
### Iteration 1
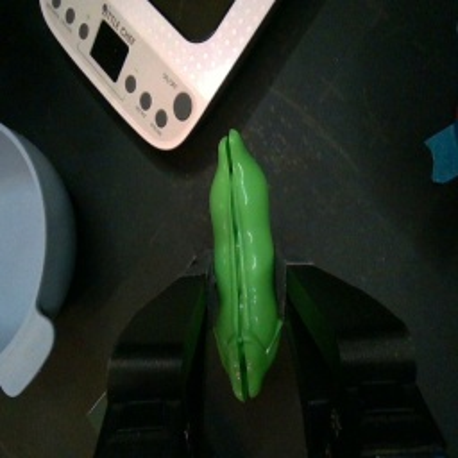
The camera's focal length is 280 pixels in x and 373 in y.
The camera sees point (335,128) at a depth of 19.3cm.
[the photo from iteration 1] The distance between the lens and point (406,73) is 18.8cm.
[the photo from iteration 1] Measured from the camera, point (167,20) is 18.1cm away.

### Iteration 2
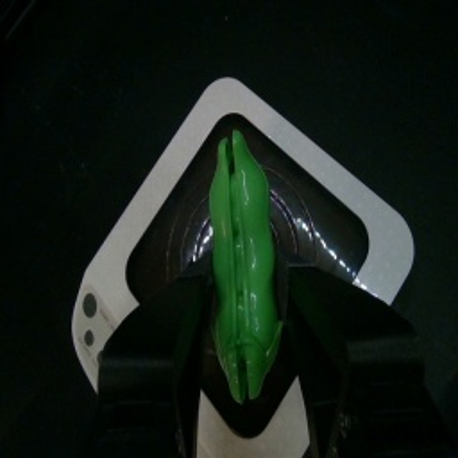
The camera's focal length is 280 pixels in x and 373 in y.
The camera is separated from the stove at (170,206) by 18.0cm.
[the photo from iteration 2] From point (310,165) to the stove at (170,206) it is 8.8cm.
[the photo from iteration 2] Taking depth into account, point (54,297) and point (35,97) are 14.0cm apart.
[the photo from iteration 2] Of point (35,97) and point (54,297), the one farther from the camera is point (35,97).
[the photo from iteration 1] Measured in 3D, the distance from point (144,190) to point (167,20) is 8.8cm.
